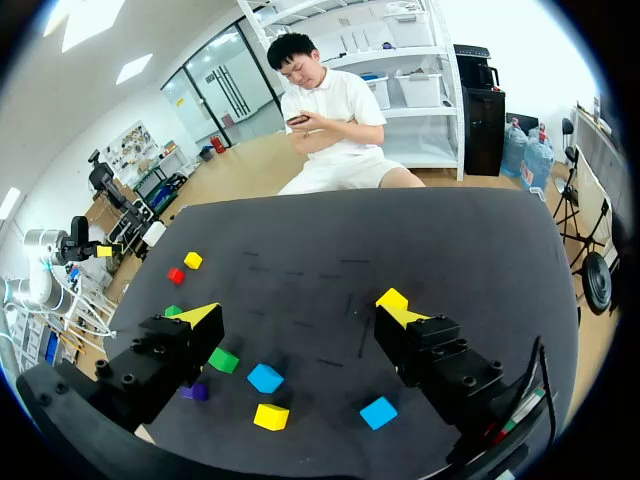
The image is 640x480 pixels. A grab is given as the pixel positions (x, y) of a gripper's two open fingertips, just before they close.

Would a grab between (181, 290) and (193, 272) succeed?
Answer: No

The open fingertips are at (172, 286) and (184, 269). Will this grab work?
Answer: Yes

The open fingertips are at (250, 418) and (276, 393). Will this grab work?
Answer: No

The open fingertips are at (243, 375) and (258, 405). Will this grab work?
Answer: No

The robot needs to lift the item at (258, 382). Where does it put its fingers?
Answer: [[257, 393], [284, 366]]

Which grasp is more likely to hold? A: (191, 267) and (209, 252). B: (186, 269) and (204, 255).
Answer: B

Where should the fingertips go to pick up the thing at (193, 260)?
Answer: [[188, 271], [202, 253]]

